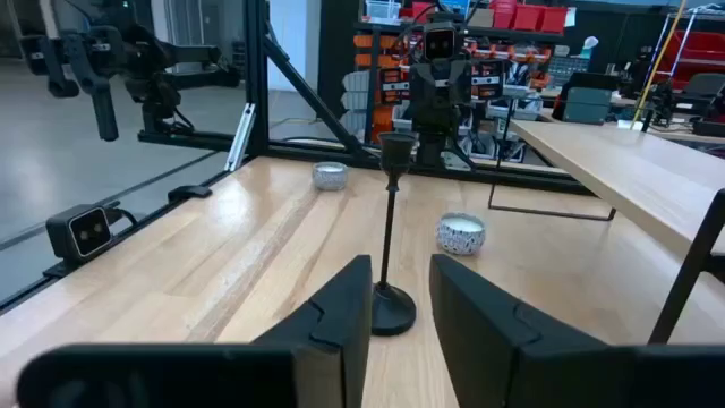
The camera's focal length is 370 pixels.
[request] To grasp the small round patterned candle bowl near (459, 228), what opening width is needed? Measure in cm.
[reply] ~5.9 centimetres.
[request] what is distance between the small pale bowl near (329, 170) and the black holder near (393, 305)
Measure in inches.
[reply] ~12.9 inches.
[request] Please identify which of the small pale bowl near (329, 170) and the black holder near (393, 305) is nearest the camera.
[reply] The black holder.
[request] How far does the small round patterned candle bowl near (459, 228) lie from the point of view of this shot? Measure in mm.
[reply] ~451 millimetres.
